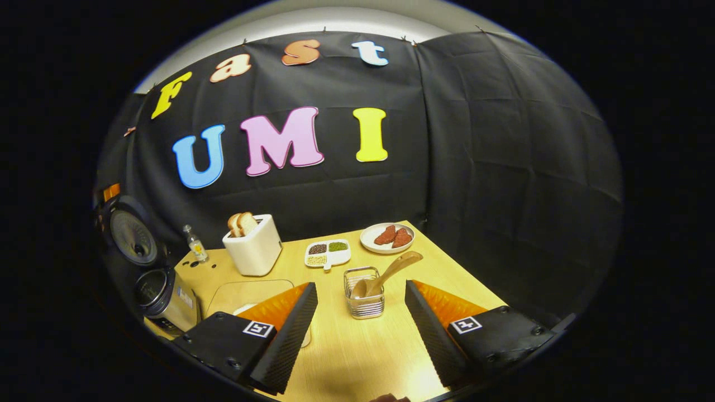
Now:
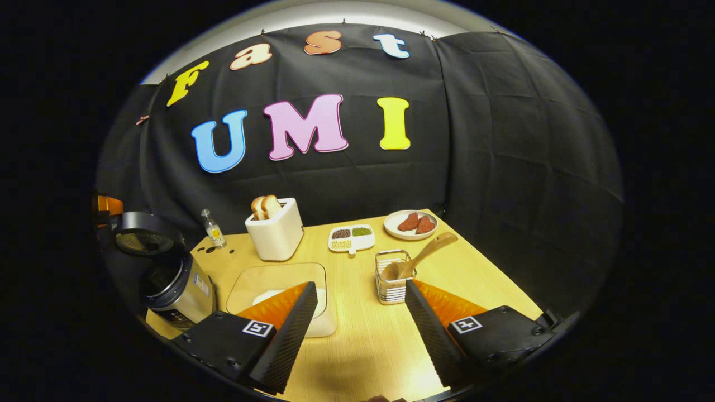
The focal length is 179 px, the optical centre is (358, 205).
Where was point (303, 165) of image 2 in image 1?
[280, 180]
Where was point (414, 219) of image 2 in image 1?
[391, 232]
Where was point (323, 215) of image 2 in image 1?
[301, 229]
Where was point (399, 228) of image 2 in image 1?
[375, 241]
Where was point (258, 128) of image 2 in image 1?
[236, 142]
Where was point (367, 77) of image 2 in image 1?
[344, 87]
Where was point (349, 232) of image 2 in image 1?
[326, 247]
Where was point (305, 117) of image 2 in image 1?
[281, 131]
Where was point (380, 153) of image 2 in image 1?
[357, 166]
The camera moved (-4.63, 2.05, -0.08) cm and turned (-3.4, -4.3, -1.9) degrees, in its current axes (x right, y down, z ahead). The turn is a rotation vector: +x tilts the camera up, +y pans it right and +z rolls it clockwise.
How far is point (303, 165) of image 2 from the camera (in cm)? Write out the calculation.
Match in image 1: (280, 180)
Lens distortion: too large to triangulate
Depth by eye ≈ 78.9 cm
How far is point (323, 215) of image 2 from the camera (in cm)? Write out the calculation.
Match in image 1: (301, 229)
Lens distortion: small
Without the rotation = (301, 229) rotated by (3.4, 4.3, 1.9) degrees = (315, 216)
Shift in x = 315 - 323 = -8 px, too small to triangulate
Depth by eye ≈ 88.7 cm
